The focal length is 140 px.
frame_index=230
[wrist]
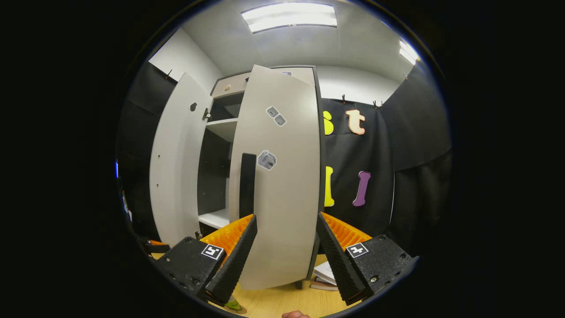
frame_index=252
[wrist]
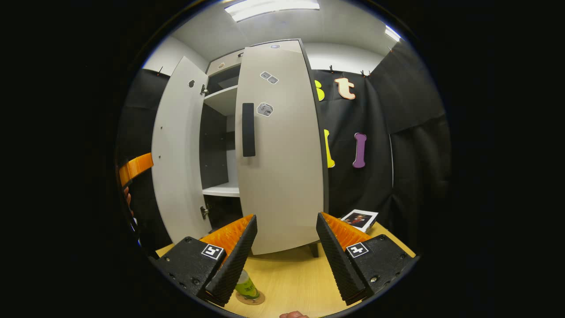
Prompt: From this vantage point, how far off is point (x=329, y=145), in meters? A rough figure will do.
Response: Estimated at 0.82 meters.

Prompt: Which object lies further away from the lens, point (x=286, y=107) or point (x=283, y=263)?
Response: I think point (x=283, y=263).

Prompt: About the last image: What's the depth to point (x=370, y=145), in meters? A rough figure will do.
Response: I'd say 0.79 meters.

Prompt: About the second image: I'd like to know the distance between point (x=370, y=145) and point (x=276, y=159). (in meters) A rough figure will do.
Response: Approximately 0.83 meters.

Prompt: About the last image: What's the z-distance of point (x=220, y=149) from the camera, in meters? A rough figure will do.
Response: Close to 0.69 meters.

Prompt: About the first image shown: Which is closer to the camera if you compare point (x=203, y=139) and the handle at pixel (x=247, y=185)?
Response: The handle at pixel (x=247, y=185), by the look of it.

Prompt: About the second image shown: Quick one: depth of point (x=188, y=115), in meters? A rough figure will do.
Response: It's about 0.40 meters away.

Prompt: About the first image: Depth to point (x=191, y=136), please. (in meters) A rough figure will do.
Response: It's roughly 0.44 meters from the lens.

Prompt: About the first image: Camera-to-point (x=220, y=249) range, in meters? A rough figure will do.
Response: 0.07 meters, roughly.

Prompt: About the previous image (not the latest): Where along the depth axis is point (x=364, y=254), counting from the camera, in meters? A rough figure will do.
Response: The camera is 0.06 meters from point (x=364, y=254).

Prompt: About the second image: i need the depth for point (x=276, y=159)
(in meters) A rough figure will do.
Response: Somewhere near 0.30 meters.

